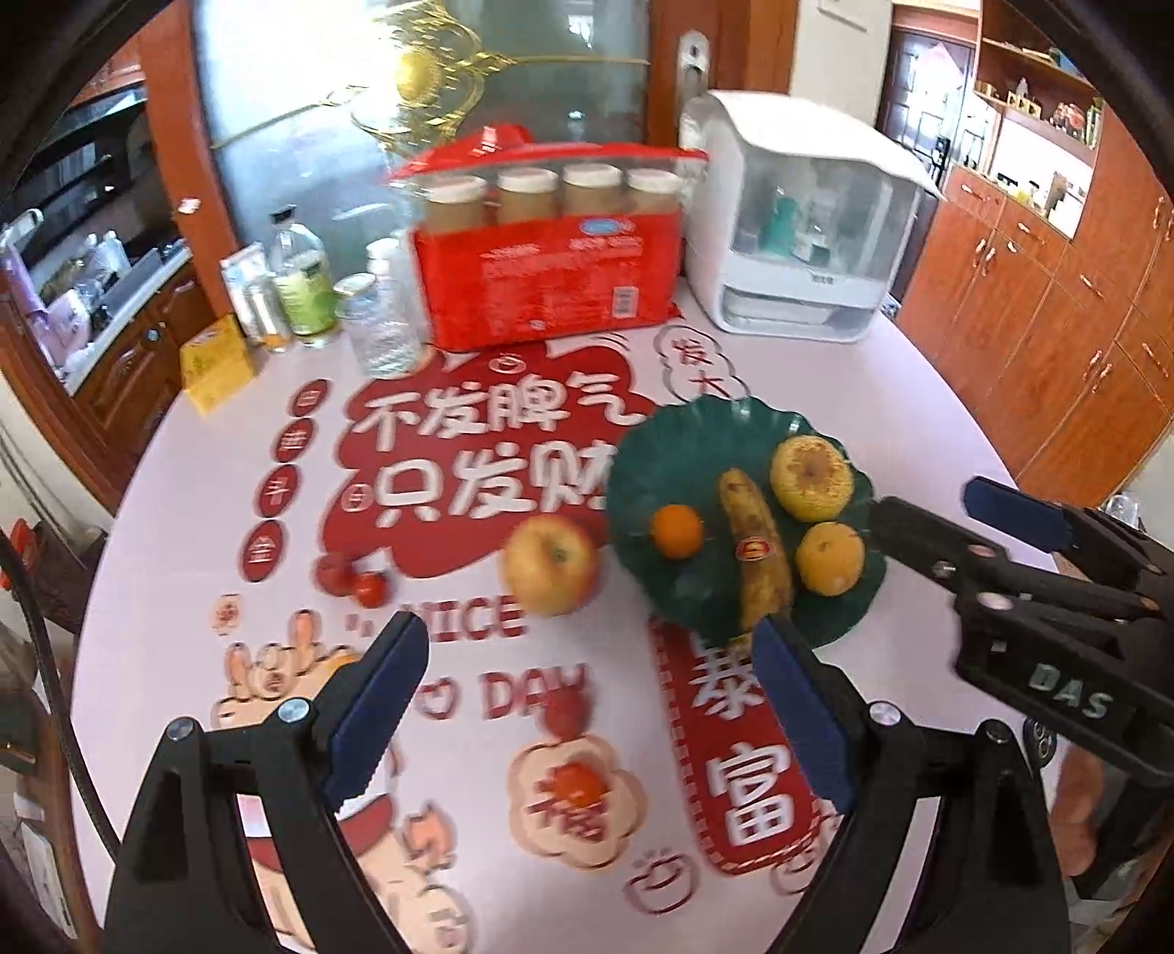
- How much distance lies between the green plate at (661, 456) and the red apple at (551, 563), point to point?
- Approx. 15.1cm
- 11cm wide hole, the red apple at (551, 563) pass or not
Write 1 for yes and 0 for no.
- 1
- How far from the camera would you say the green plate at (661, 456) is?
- Approx. 37.3cm
